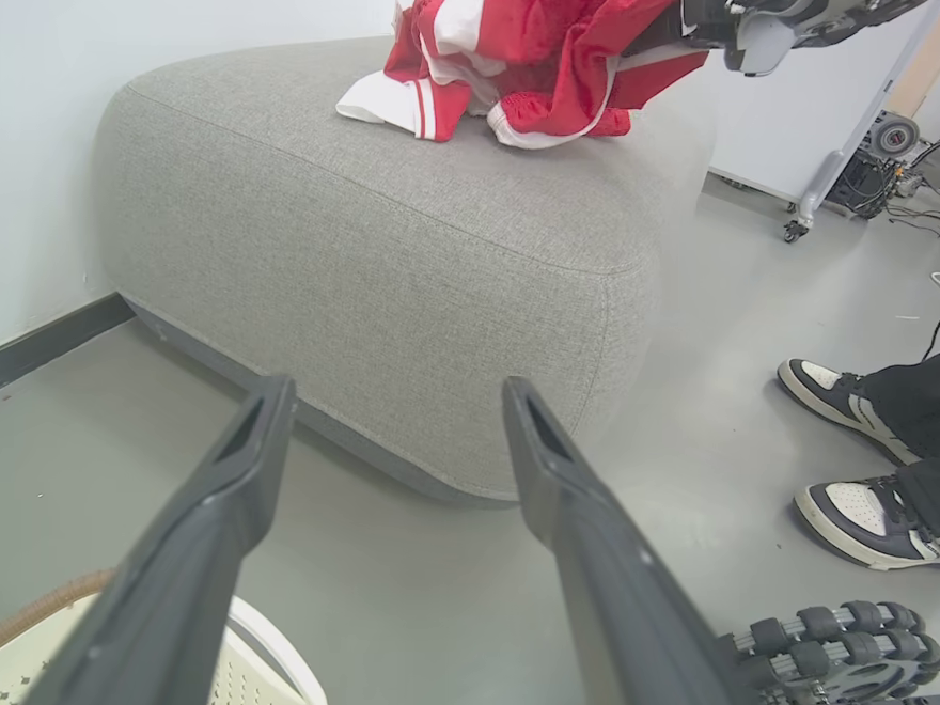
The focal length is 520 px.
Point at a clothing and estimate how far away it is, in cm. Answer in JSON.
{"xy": [516, 33], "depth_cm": 38.7}
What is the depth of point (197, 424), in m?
0.591
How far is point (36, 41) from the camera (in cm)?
44.6
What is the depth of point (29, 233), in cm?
52.9
